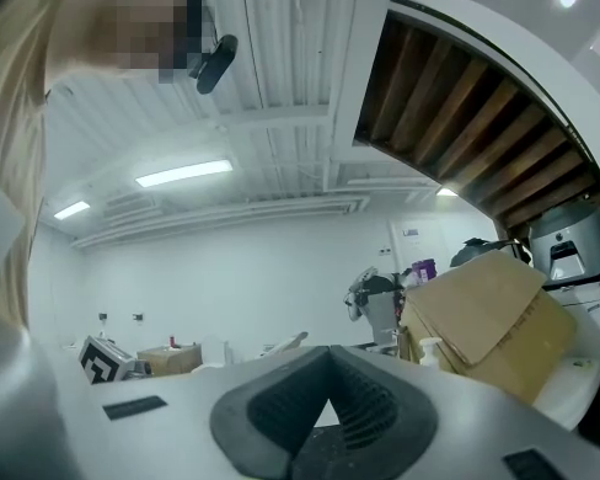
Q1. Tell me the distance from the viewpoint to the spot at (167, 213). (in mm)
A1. It's 2969 mm away.

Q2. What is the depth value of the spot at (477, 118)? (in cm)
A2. 98.5 cm.

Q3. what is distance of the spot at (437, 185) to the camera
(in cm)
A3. I'd estimate 250.6 cm.

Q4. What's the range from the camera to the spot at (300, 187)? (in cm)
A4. Its depth is about 305.4 cm.

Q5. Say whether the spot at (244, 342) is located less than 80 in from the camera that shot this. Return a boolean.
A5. false

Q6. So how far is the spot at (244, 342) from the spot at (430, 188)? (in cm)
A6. ~387.6 cm

